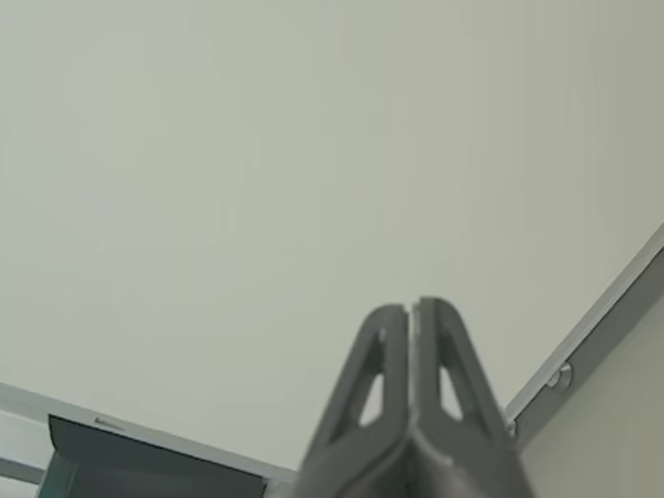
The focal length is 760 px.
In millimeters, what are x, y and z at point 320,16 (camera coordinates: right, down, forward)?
(-8, -196, 641)

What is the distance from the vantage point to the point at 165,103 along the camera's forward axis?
0.683 m

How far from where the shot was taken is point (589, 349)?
3.023 feet

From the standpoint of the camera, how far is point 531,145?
707 mm

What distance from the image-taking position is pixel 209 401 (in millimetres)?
883

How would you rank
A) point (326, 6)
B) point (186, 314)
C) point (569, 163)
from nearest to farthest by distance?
1. point (326, 6)
2. point (569, 163)
3. point (186, 314)

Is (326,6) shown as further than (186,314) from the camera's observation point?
No

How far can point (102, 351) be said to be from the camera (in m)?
0.837

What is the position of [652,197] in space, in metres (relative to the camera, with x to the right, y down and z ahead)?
(0.327, -0.053, 0.739)

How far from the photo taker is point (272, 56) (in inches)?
25.99

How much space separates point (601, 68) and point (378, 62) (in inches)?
8.03

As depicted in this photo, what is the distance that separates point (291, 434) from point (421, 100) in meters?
0.448

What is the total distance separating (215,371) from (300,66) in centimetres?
36.7

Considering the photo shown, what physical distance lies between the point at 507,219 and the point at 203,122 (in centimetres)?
31.1

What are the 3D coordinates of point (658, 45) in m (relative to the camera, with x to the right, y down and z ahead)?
(0.295, -0.184, 0.654)

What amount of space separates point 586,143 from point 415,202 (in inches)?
6.87

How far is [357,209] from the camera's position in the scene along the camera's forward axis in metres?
0.744

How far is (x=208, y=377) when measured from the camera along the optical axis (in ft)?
2.824

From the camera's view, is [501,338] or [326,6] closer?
[326,6]

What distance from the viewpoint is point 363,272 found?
2.580ft

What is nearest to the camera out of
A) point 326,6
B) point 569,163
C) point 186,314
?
point 326,6

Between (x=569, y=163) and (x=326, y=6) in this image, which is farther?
(x=569, y=163)

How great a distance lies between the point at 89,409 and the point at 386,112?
0.490 metres
